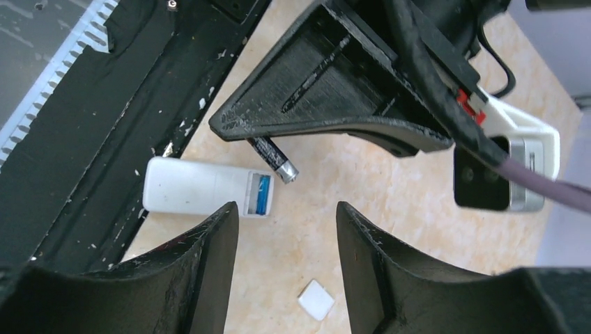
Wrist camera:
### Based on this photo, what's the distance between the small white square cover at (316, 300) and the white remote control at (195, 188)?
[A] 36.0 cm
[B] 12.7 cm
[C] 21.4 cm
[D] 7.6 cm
[C] 21.4 cm

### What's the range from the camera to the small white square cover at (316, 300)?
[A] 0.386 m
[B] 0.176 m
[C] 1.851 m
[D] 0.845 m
[A] 0.386 m

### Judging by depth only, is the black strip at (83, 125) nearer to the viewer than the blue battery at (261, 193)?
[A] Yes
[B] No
[A] Yes

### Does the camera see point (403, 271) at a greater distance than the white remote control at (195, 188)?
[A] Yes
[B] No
[B] No

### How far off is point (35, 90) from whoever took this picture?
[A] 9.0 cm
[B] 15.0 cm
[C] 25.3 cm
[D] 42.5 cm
[C] 25.3 cm

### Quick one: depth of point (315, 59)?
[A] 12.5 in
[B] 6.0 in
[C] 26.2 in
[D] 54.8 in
[B] 6.0 in

